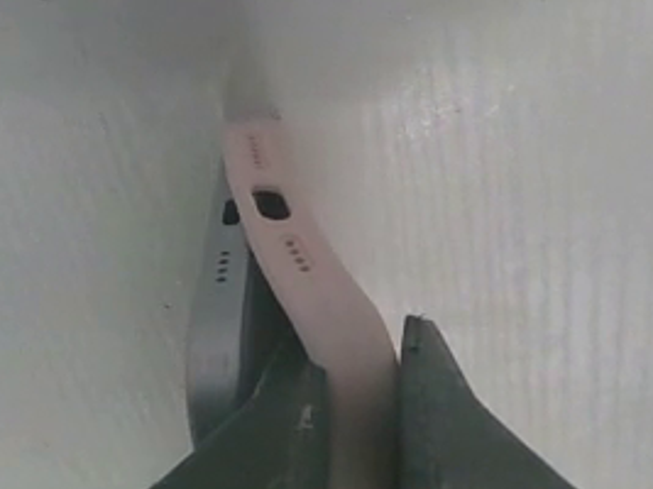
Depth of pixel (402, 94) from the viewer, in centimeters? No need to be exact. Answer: Somewhere near 18 cm.
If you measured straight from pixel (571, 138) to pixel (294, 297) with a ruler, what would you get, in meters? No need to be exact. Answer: The distance is about 0.09 m.
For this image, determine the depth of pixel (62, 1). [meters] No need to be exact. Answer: It's about 0.17 m away.
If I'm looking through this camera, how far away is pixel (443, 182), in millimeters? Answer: 193 mm or so.
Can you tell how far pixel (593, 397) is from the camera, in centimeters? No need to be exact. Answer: I'd estimate 23 cm.
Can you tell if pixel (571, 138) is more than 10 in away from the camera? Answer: no
